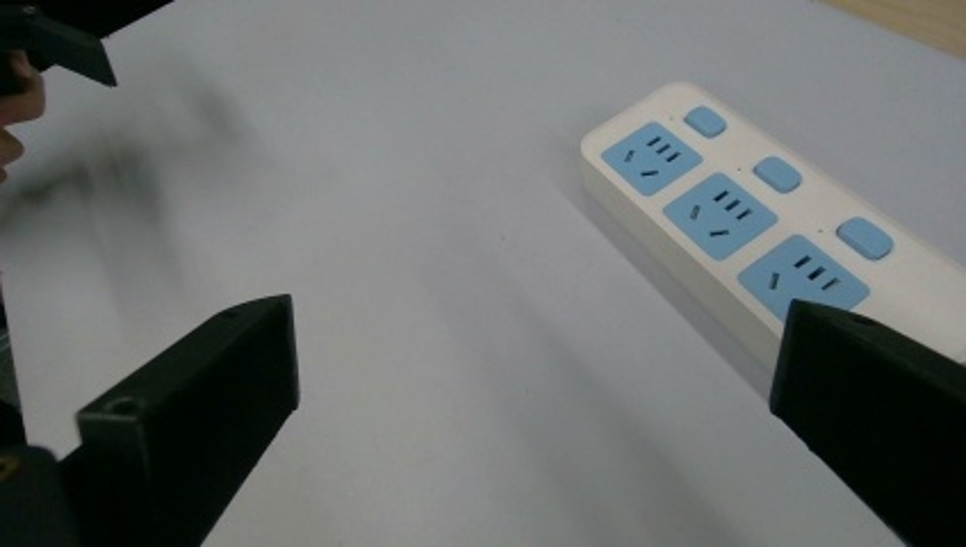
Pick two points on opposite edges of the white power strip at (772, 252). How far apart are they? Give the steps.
Actual size ≈ 7.6 cm
Opposite edges: (724, 323), (825, 176)
Size in pixels = √((825 - 724)² + (323 - 176)²) = 178 px
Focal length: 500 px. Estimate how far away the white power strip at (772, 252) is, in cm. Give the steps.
Depth = focal length × actual size / size in pixels = 500 × 7.6 / 178 = 21.3 cm
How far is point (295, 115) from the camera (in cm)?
34.3
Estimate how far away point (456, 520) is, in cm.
20.0
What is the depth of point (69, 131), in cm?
38.8
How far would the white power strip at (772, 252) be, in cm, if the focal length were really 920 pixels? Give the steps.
Depth = focal length × actual size / size in pixels = 920 × 7.6 / 178 = 39.3 cm
